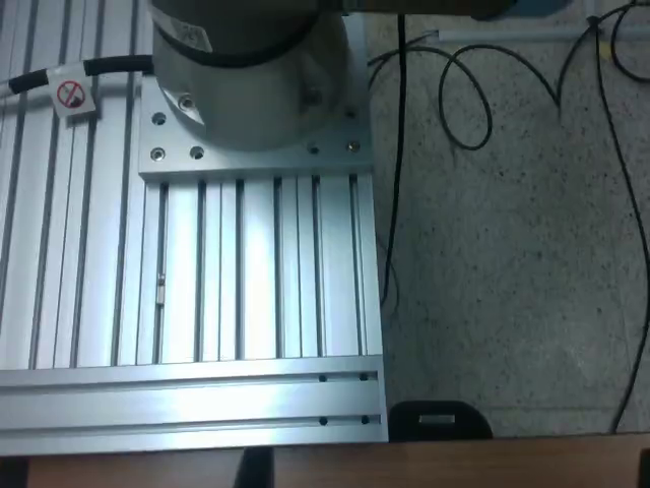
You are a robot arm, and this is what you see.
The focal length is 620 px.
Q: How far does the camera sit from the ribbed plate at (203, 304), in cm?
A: 46.3
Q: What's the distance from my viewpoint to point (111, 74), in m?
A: 0.515
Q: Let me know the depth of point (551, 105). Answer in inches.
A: 53.6
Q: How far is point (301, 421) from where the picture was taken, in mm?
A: 438
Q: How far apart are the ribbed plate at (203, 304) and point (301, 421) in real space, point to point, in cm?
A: 11.1
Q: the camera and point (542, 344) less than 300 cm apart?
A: Yes.
